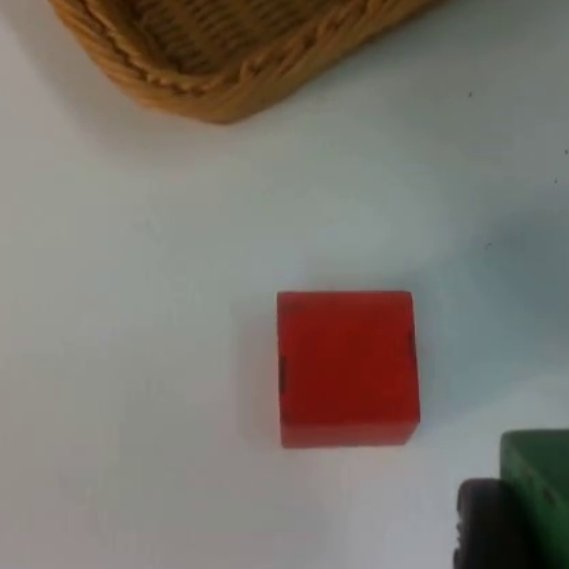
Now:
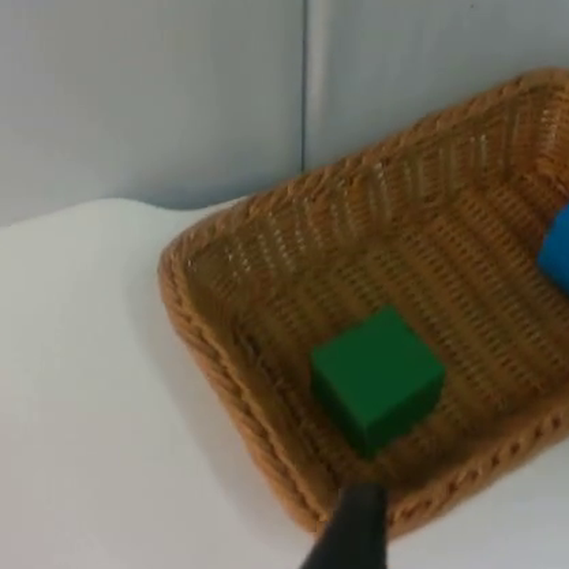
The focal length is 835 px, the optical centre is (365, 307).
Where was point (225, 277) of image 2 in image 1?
out of view
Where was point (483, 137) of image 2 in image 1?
out of view
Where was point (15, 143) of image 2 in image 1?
out of view
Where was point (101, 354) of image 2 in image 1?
out of view
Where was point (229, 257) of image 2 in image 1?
out of view
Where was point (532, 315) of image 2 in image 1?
out of view
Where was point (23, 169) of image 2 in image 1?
out of view
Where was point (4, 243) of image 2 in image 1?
out of view
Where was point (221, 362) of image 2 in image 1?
out of view
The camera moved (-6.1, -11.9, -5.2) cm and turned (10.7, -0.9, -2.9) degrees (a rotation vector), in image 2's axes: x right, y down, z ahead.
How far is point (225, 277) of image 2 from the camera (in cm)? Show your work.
Match in image 1: out of view, so can't triangulate
Estimated depth ≈ 45.5 cm
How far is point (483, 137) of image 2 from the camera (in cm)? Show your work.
Match in image 1: out of view, so can't triangulate
Estimated depth ≈ 50.8 cm
